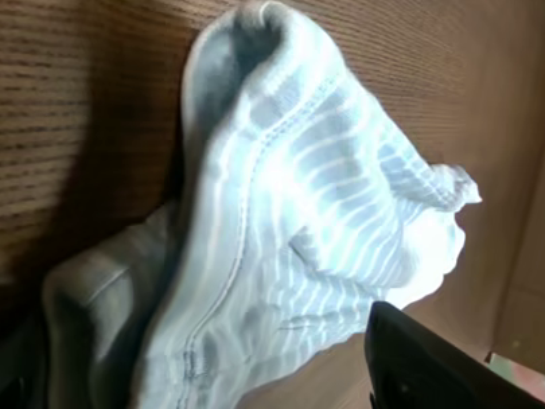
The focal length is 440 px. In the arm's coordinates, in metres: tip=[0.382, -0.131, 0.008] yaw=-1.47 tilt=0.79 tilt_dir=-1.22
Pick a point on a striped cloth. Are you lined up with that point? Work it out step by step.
Striped cloth: at (312, 232)
Spot straight below the gripper: (194, 316)
Error right in the picture ≈ 0.054 m
Error up in the picture ≈ 0.003 m
Picture right, in the arm's axes = (cos(yaw), sin(yaw)) = (cos(-1.47), sin(-1.47)) = (0.101, -0.995)
Picture up, in the arm's axes = (-sin(yaw), cos(yaw)) = (0.995, 0.101)
Move = error right * picture right + error up * picture up = 0.054 * (0.101, -0.995) + 0.003 * (0.995, 0.101) = (0.008, -0.053) m
Goal = tip + move = (0.382, -0.131) + (0.008, -0.053) = (0.390, -0.184) m
Length of the move = sqrt(0.008^2 + (-0.053)^2) = 0.054 m
Lined up (within 0.02 m)? 0.054 >= 0.02, so no
